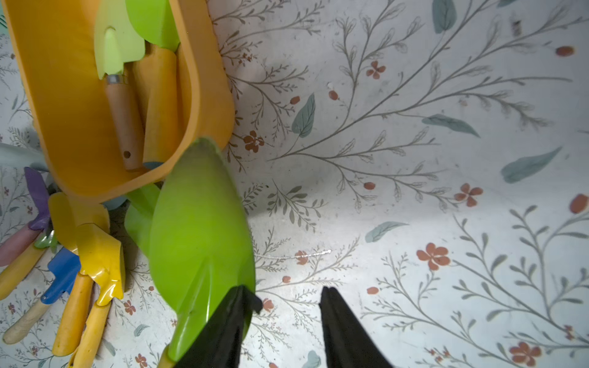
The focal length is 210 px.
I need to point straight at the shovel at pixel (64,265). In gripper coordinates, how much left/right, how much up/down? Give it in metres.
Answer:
Left by 0.298m and down by 0.132m
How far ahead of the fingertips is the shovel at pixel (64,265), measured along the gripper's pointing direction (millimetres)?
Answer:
Around 136mm
